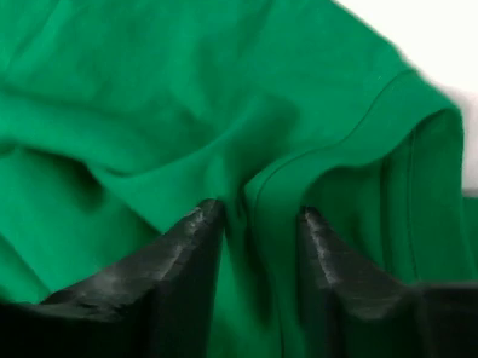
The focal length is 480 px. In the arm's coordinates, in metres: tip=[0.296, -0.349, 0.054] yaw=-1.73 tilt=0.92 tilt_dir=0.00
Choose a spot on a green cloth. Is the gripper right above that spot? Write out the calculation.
Green cloth: at (108, 67)
Spot straight below the gripper: (266, 212)
Gap right in the image ≈ -0.068 m
Gap up in the image ≈ 0.055 m
Image right, in the arm's axes = (cos(yaw), sin(yaw)) = (cos(-1.73), sin(-1.73)) = (-0.159, -0.987)
Image up, in the arm's axes = (-sin(yaw), cos(yaw)) = (0.987, -0.159)
Move = gap right * image right + gap up * image up = -0.068 * (-0.159, -0.987) + 0.055 * (0.987, -0.159) = (0.065, 0.058) m
Target = tip + move = (0.296, -0.349) + (0.065, 0.058) = (0.361, -0.291) m
Length of the move = sqrt(0.065^2 + 0.058^2) = 0.087 m
Lined up (within 0.02 m)? 0.087 >= 0.02, so no
